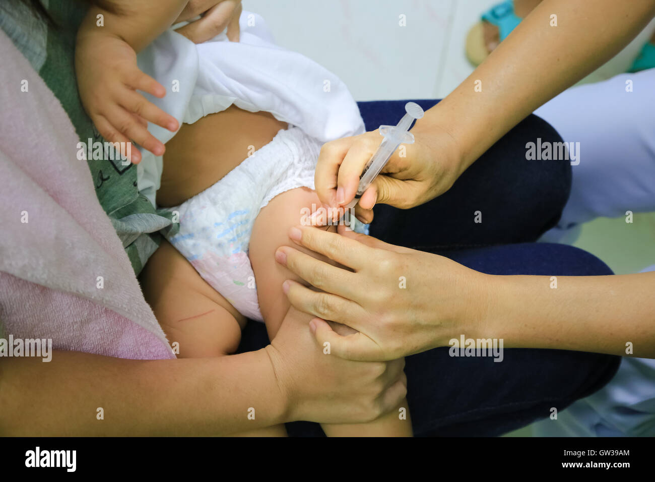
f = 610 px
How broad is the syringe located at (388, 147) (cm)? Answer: Best guess: 1.1 cm.
